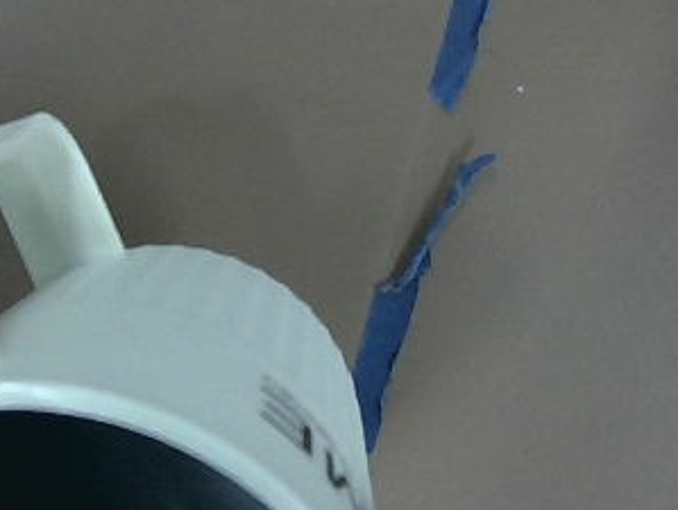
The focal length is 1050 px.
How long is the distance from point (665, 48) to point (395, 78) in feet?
0.19

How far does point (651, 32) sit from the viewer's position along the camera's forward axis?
0.23 m

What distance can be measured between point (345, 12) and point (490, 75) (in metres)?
0.03

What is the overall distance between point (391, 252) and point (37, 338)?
0.11 meters

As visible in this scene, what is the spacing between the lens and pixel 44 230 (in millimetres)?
200

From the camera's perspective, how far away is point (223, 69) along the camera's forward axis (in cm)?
22.0

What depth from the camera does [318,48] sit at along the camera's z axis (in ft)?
0.72

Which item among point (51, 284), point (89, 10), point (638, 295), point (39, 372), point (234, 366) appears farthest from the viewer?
point (638, 295)

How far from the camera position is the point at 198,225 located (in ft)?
0.75

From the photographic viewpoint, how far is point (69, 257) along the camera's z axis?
0.20 meters

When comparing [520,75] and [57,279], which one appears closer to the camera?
[57,279]

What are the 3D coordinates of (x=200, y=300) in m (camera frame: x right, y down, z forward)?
(-0.024, 0.008, 0.181)

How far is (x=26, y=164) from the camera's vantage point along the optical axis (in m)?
0.20

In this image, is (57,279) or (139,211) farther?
(139,211)

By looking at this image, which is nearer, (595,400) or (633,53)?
(633,53)

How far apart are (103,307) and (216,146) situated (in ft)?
0.24

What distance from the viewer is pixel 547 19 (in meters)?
0.22

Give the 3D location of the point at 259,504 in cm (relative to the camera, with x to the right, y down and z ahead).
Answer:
(-1.7, 5.2, 22.0)

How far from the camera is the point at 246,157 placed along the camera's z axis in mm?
225

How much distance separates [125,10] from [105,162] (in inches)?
1.28

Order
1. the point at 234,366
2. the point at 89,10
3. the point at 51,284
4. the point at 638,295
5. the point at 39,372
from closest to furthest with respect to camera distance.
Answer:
the point at 39,372 < the point at 234,366 < the point at 51,284 < the point at 89,10 < the point at 638,295

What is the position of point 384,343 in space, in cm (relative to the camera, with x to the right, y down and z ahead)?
(1.0, 2.0, 23.9)

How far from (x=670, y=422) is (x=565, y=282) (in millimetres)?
44
